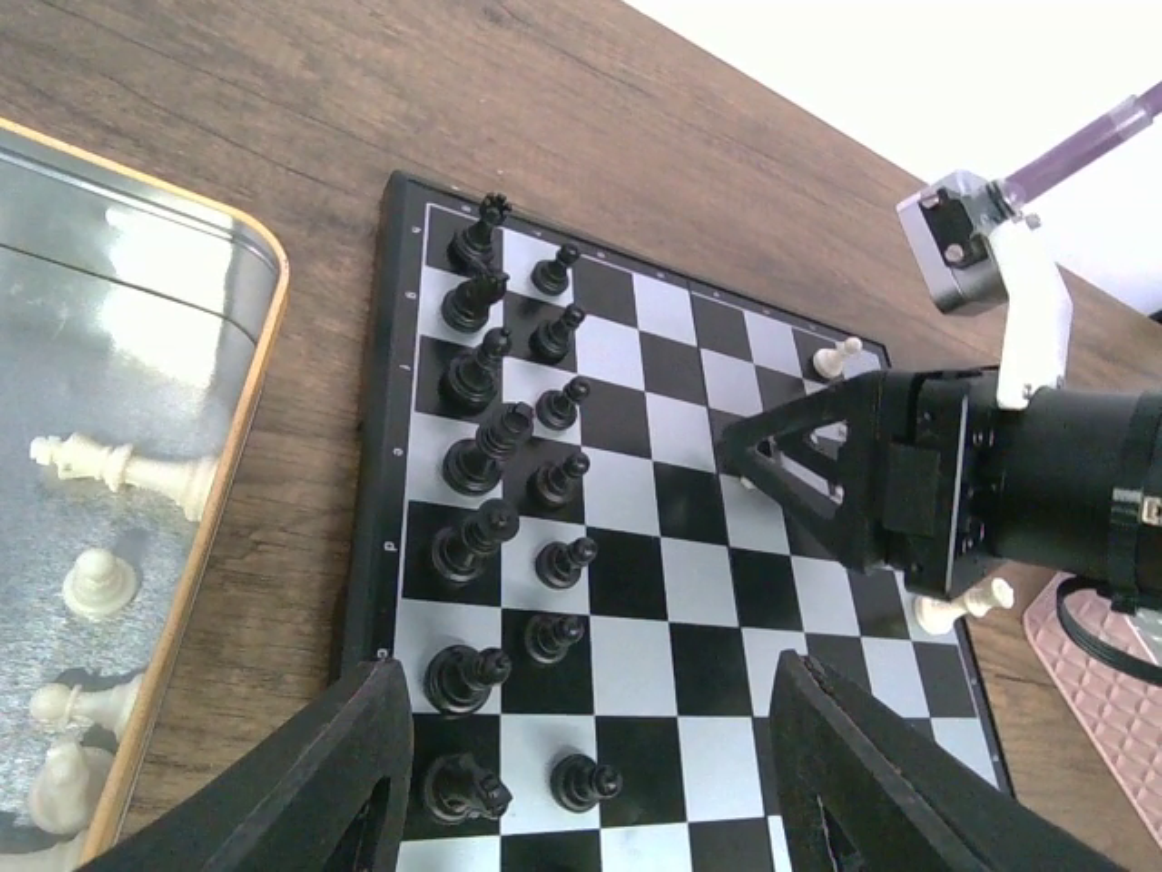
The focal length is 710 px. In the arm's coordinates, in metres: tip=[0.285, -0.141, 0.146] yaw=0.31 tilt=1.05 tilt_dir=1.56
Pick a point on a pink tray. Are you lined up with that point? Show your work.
Pink tray: at (1108, 691)
Going straight down, the gripper lands at: (368, 778)
Offset right in the image ≈ 0.358 m
Offset up in the image ≈ 0.052 m
Image right, in the arm's axes = (cos(yaw), sin(yaw)) = (cos(0.31), sin(0.31)) = (0.952, 0.305)
Image up, in the arm's axes = (-sin(yaw), cos(yaw)) = (-0.305, 0.952)
Move = offset right × image right + offset up × image up = 0.358 × (0.952, 0.305) + 0.052 × (-0.305, 0.952) = (0.325, 0.159) m
Goal = tip + move = (0.285, -0.141) + (0.325, 0.159) = (0.610, 0.018) m
Distance to move = √(0.325² + 0.159²) = 0.362 m
Lined up (within 0.02 m)? 0.362 ≥ 0.02, so no
